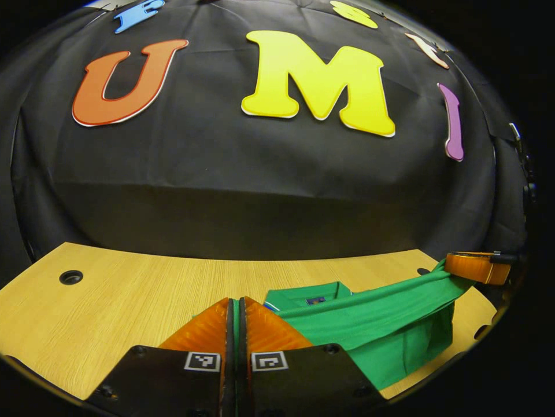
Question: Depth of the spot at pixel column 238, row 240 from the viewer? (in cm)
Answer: Its depth is about 36.6 cm.

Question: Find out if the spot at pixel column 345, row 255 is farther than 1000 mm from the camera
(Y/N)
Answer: N

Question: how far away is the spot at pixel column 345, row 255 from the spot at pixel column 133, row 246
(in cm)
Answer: 51.8 cm

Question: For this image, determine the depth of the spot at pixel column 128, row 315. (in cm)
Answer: Close to 16.5 cm.

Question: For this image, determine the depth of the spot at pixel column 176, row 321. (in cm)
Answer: Approximately 19.4 cm.

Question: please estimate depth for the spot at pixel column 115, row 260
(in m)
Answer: 0.272 m, roughly.

